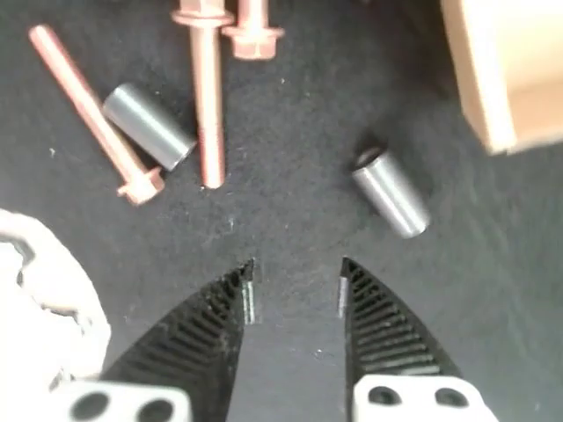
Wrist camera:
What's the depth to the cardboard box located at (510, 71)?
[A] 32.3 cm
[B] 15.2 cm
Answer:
B
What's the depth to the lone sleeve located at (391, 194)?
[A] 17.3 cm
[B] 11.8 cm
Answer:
A
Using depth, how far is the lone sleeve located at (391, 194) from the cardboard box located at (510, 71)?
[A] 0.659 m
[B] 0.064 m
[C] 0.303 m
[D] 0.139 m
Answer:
B
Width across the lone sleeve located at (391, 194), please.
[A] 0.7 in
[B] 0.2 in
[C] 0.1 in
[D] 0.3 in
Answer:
A
